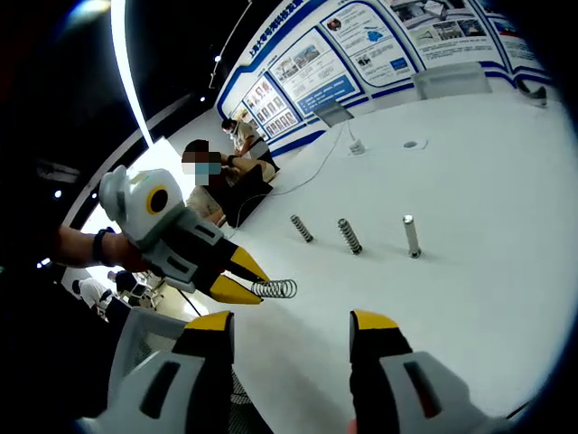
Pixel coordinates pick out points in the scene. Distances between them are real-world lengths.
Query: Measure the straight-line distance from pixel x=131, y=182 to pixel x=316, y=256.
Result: About 10.7 in.
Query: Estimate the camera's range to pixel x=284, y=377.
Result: About 6.5 in.
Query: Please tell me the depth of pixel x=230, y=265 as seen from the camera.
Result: About 7.1 in.
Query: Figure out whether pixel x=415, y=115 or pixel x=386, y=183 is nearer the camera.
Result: Pixel x=386, y=183.
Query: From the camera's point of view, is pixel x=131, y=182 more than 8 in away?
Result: No.
